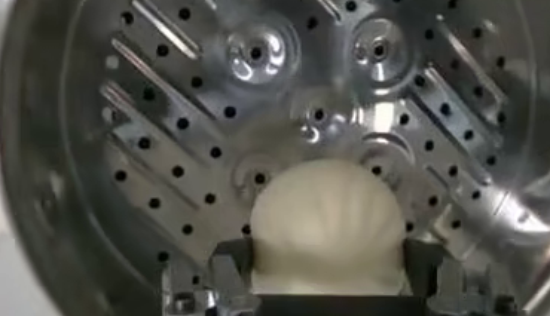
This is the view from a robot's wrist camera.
In the comparison between point (37, 171) and the perforated floor at pixel (315, 52), the closer to the camera is point (37, 171).
Point (31, 24) has a depth from the camera of 0.203 metres.
The distance between the camera and point (138, 45) comes out to 0.258 metres.
From point (110, 189) to the perforated floor at pixel (315, 52) it is 0.135 metres.
Point (326, 49) lies at roughly 0.269 metres from the camera.
The camera's distance to point (110, 189) is greater than its distance to point (15, 76) by 0.069 metres.
